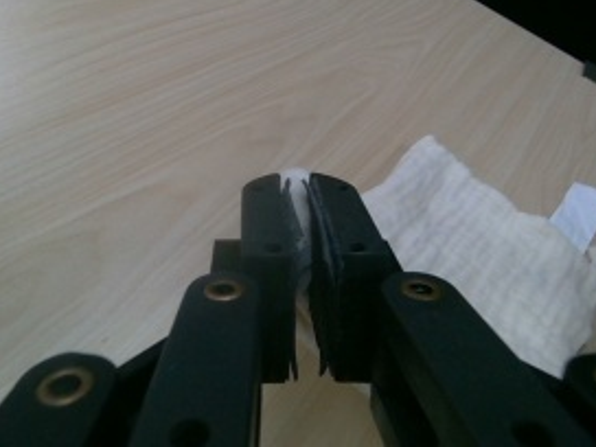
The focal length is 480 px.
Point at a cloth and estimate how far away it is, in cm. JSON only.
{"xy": [489, 239], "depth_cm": 28.1}
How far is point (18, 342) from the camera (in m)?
0.184
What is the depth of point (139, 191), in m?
0.247
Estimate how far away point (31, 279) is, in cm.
20.2
